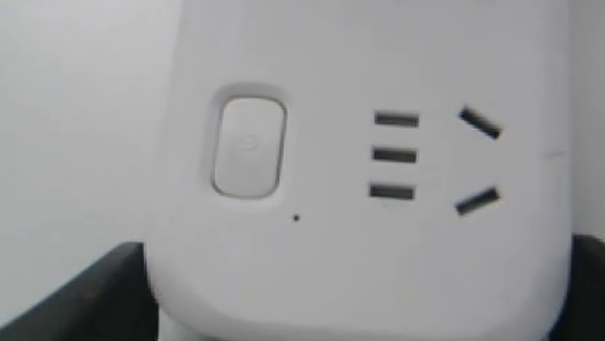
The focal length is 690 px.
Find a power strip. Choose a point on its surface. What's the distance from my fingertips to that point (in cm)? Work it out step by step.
Where the fingertips would meet: at (359, 317), depth ≈ 12.0 cm
Power strip: at (362, 196), depth ≈ 10.3 cm
Ahead = object depth − fingertip depth = 10.3 − 12.0 = -1.7 cm
Right of the fingertips ≈ 0.0 cm
Down from the fingertips ≈ -2.2 cm
Distance = √(ahead² + right² + down²) = √((-1.7)² + 0.0² + (-2.2)²) = 2.8 cm
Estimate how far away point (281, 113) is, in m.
0.108
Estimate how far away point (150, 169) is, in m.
0.146
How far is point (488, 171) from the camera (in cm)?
10.4
